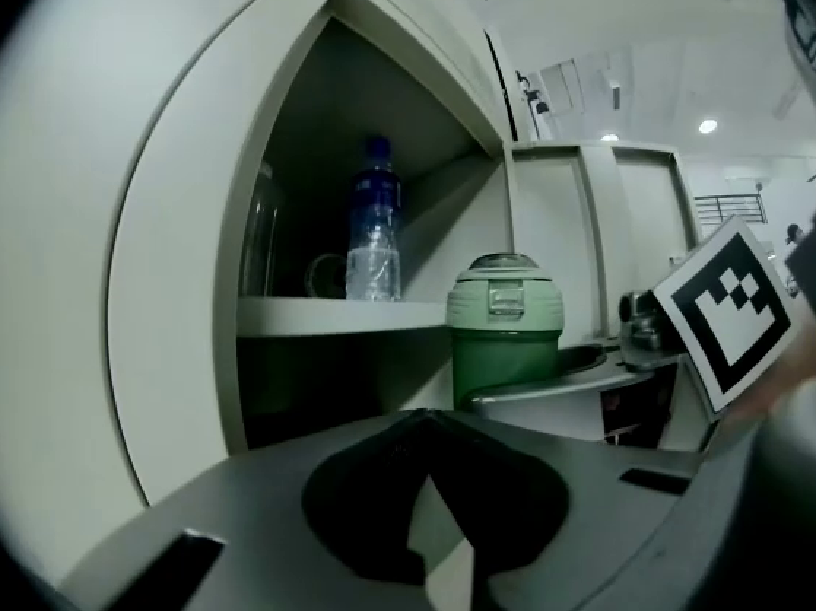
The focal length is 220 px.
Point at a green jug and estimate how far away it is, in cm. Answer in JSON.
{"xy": [505, 315], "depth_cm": 12.2}
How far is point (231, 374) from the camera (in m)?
0.062
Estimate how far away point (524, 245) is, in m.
0.246
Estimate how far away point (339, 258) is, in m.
0.311
